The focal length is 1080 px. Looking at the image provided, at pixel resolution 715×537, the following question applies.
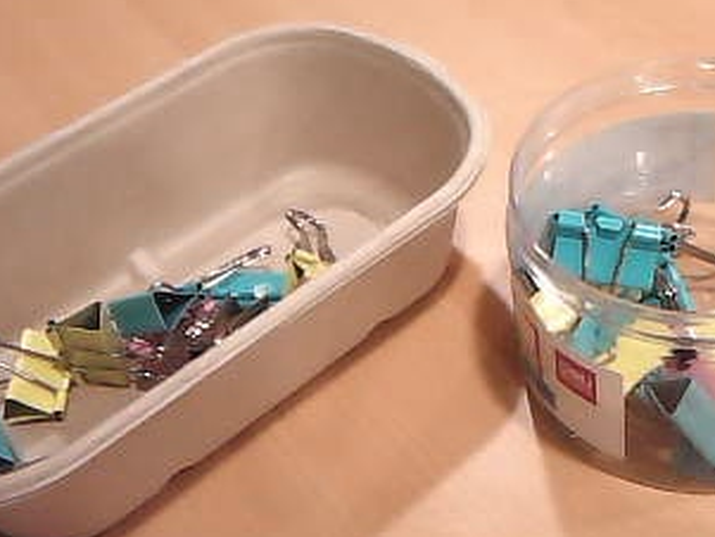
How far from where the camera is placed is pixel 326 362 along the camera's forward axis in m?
0.31

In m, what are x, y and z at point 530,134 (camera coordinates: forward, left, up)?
(0.277, -0.045, 0.035)

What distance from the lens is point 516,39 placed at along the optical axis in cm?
42.1

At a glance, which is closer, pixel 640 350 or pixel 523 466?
pixel 640 350

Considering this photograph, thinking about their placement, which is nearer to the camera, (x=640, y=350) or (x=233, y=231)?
(x=640, y=350)

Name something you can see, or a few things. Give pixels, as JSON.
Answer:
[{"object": "paper box", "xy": [138, 272]}]

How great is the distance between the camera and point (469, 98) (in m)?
0.31

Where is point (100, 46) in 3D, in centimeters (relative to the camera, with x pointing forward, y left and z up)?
(46.5, 10.4, 9.2)

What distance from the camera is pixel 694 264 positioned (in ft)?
1.05

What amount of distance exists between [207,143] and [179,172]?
13 millimetres

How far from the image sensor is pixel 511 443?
29.2cm

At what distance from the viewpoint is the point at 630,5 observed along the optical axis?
0.42m

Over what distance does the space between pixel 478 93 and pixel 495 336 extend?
4.67 inches

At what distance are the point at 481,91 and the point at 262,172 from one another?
3.50 inches

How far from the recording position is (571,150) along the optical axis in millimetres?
287

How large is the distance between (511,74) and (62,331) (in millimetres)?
187

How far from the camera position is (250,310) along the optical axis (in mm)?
316

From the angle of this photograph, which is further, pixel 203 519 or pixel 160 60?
pixel 160 60
